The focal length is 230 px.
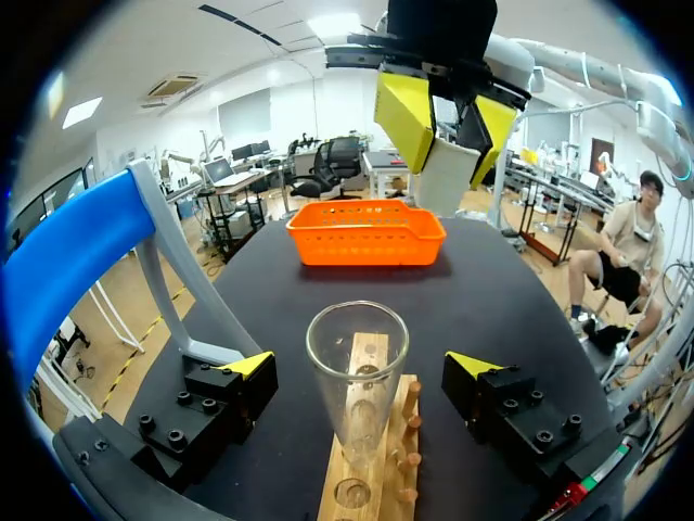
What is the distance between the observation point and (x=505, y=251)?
47.0cm

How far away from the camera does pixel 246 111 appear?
416.0cm

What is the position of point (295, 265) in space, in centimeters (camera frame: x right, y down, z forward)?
(-12.8, -1.3, 45.8)

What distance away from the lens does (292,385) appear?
0.241m

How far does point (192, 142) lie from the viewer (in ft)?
12.148

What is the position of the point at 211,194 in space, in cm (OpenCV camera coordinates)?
(-117.2, -61.5, 150.1)

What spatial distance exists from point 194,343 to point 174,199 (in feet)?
9.037

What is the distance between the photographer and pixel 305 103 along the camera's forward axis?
4.068 meters

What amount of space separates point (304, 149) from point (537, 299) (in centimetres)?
431.4

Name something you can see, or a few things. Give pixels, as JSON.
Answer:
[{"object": "stopper", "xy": [447, 175]}, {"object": "clear test tube", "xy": [357, 375]}]

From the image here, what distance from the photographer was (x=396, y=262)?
43.2 centimetres

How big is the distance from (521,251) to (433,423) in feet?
7.679

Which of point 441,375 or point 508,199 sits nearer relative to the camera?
point 441,375

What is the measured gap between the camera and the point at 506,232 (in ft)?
6.530

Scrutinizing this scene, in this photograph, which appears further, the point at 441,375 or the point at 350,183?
the point at 350,183

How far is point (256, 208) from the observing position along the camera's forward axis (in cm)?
247.9

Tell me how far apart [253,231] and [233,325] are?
8.181ft

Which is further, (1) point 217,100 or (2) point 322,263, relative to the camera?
(1) point 217,100
